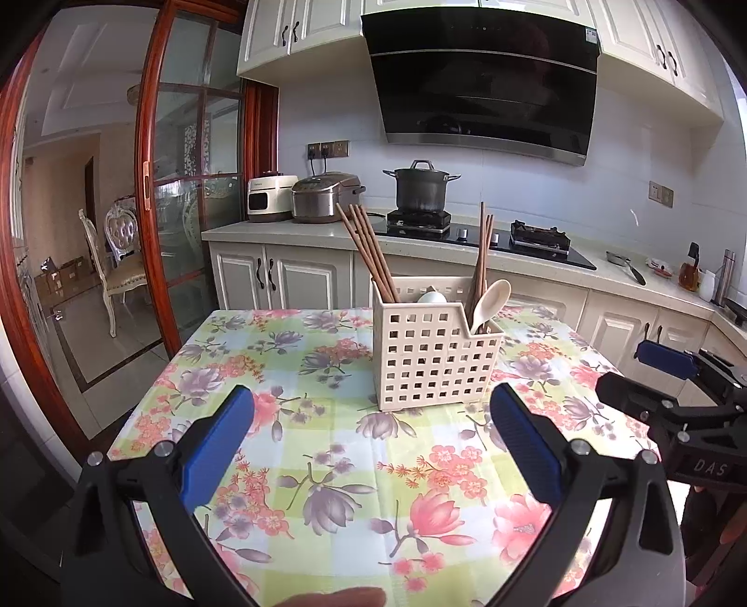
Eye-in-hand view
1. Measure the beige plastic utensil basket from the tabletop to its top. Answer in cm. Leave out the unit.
14.3
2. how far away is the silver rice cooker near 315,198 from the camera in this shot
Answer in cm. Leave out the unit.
111.2
